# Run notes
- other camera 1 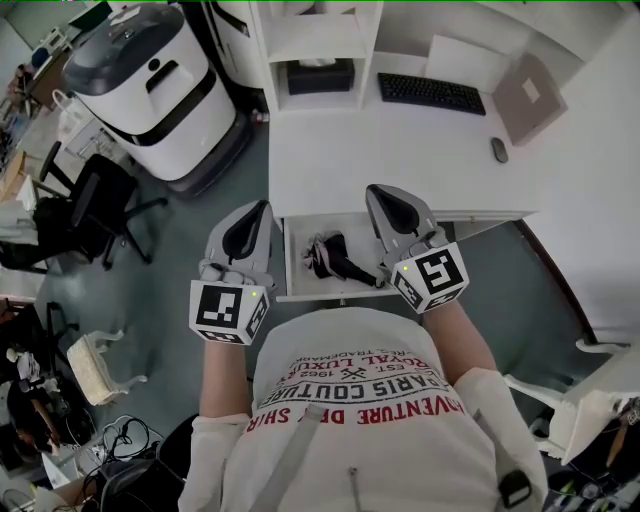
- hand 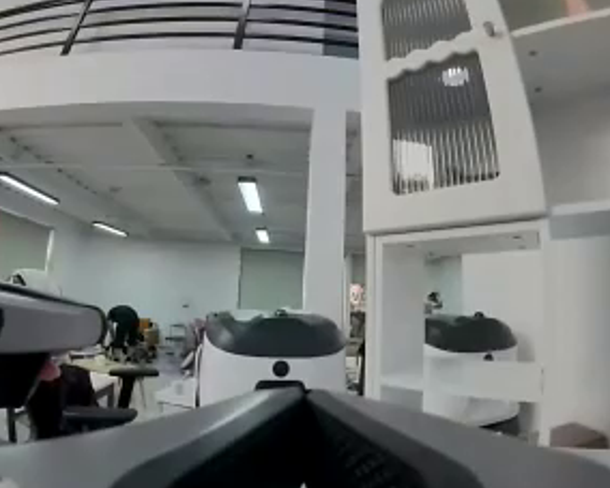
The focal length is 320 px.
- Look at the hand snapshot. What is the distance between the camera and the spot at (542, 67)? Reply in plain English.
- The spot at (542, 67) sits about 0.50 metres away.
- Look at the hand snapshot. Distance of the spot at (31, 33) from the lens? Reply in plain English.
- 2.20 metres or so.
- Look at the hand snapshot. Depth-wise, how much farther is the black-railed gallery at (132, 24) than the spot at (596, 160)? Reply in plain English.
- Roughly 1.74 metres farther from the camera.
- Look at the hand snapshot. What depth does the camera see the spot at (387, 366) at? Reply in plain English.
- 0.55 metres from the camera.
